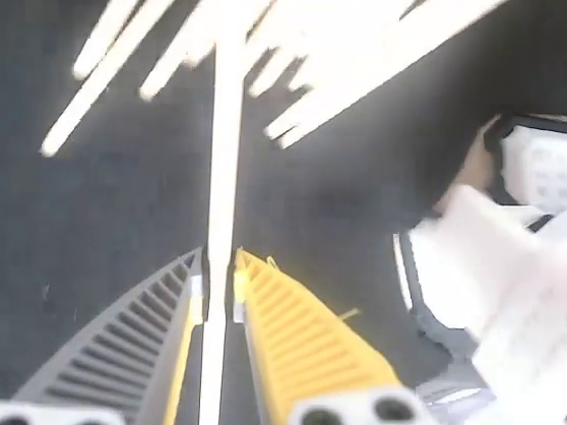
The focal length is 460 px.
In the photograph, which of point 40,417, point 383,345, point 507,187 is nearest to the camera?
point 40,417

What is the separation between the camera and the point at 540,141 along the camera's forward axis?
0.675 ft

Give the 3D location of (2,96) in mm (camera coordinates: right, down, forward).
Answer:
(-103, -42, 163)

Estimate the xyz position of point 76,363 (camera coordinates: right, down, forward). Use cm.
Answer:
(-3.8, 2.8, 8.4)

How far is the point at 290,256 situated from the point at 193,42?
10.3 cm

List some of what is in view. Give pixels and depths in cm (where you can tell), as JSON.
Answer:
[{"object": "single chopstick", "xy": [224, 161]}, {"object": "chopsticks", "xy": [352, 49], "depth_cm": 17.5}]

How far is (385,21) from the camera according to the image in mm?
172

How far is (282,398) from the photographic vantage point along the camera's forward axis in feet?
0.27

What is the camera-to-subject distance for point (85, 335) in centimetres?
9.0

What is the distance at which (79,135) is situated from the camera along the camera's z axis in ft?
0.57

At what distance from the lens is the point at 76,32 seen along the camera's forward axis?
6.17 inches

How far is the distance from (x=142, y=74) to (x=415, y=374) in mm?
211

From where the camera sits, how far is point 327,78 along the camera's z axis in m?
0.18

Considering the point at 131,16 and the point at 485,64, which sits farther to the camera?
the point at 485,64

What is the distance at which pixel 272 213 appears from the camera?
0.666 feet

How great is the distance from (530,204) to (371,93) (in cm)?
9.7

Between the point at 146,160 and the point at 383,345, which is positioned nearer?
the point at 146,160

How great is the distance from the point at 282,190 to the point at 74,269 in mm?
98
